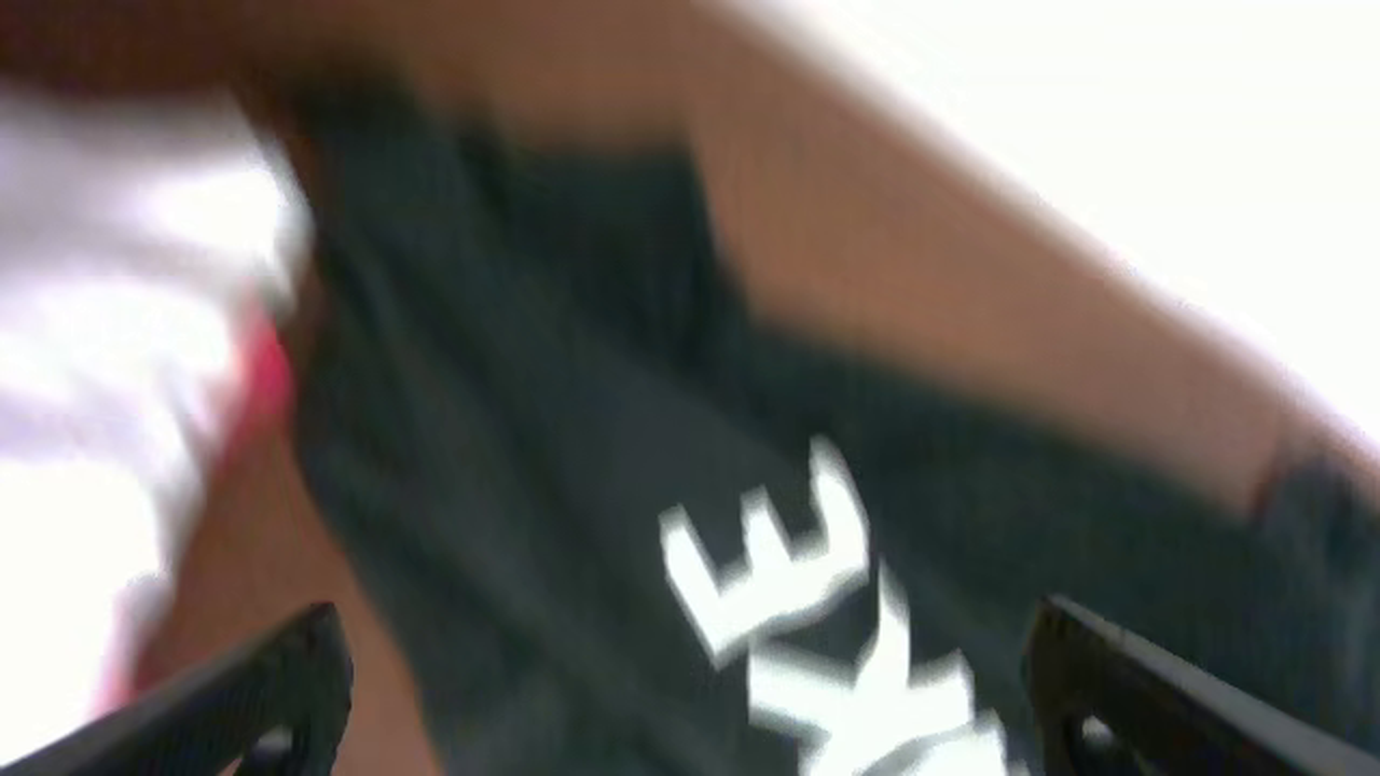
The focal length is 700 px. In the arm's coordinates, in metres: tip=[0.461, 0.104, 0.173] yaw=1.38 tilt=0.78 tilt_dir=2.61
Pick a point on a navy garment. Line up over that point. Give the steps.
Navy garment: pixel (553, 391)
Going straight down, the gripper lands at: (532, 601)
Offset right in the image ≈ 0.003 m
Offset up in the image ≈ 0.084 m
Image right, in the arm's axes = (cos(yaw), sin(yaw)) = (cos(1.38), sin(1.38)) = (0.190, 0.982)
Image up, in the arm's axes = (-sin(yaw), cos(yaw)) = (-0.982, 0.190)
Move = offset right × image right + offset up × image up = 0.003 × (0.190, 0.982) + 0.084 × (-0.982, 0.190) = (-0.082, 0.019) m
Goal = tip + move = (0.461, 0.104) + (-0.082, 0.019) = (0.379, 0.123) m
Distance to move = √((-0.082)² + 0.019²) = 0.084 m
Lined up to begin with (within 0.02 m)? 0.084 ≥ 0.02, so no
